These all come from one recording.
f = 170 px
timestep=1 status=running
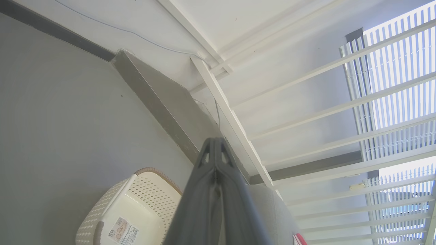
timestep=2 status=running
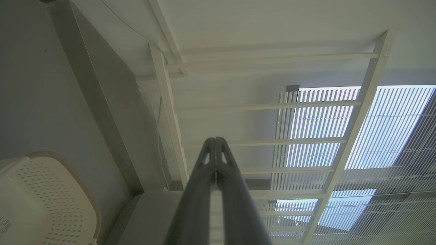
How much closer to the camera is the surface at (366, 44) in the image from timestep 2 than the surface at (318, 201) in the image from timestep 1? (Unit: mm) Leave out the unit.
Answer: 459
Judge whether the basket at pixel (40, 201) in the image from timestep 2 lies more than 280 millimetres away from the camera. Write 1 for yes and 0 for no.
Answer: 1
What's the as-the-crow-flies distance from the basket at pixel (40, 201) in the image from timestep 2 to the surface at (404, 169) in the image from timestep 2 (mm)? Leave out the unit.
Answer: 2157
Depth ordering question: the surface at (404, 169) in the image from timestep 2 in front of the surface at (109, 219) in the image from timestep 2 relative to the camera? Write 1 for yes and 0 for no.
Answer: 0
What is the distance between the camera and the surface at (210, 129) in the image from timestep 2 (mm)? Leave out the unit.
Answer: 1162
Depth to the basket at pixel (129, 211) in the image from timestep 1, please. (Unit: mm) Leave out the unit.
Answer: 493
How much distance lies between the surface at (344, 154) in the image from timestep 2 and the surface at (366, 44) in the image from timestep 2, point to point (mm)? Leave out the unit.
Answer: 533
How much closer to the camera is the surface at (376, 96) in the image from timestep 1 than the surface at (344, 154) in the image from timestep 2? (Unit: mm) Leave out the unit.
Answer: 197
